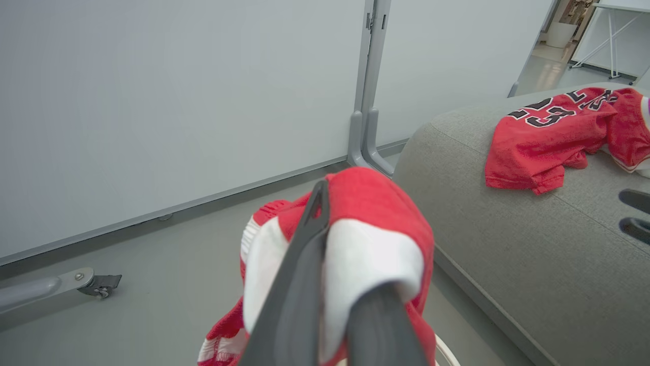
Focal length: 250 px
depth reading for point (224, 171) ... 0.65 m.
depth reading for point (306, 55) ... 0.61 m.
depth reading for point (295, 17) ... 0.55 m.
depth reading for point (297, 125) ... 0.70 m.
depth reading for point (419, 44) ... 0.77 m.
